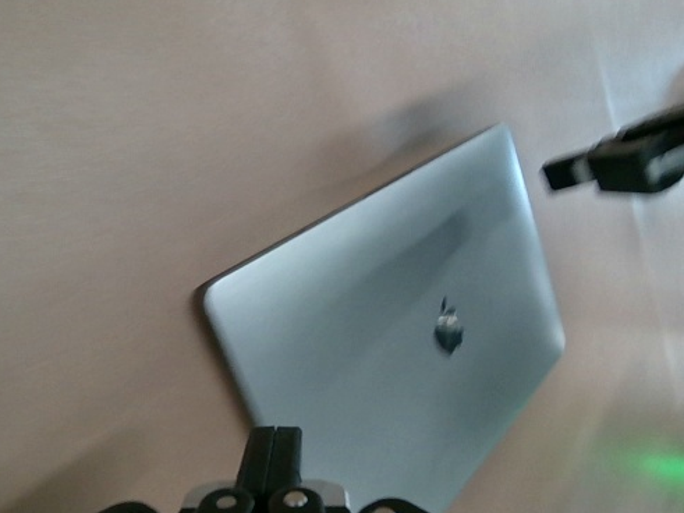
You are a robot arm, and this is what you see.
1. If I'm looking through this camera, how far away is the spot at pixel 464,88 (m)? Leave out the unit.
0.425
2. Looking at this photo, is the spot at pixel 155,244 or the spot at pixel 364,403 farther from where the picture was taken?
spot at pixel 364,403
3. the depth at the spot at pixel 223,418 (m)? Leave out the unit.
0.258
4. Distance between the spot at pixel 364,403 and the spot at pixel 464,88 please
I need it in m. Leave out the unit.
0.255
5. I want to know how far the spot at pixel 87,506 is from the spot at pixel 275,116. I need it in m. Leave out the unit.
0.206
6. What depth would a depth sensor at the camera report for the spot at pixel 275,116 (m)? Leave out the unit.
0.292
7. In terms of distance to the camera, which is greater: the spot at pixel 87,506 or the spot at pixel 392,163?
spot at pixel 392,163
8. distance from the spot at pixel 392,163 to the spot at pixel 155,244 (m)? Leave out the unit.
0.177
